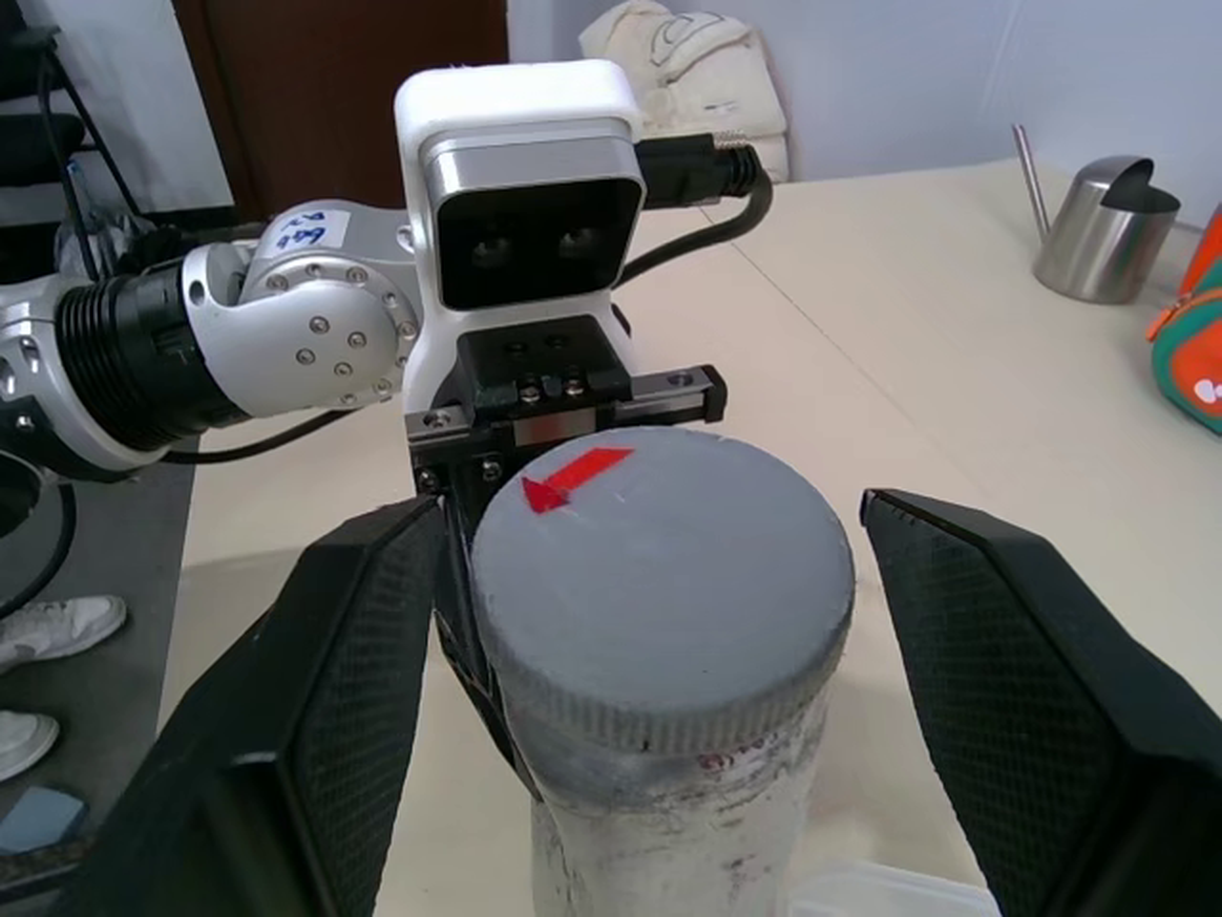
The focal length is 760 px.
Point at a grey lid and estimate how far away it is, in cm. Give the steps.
Location: (663, 612)
Endpoints: (474, 591), (852, 591)
Size in pixels = 852 - 474 = 378 px
True size ≈ 4.5 cm
Distance from the camera = focal length × true size / size in pixels = 760 × 4.5 / 378 = 9.0 cm
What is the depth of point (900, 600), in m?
0.096
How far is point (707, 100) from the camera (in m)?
1.145
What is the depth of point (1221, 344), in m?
0.431
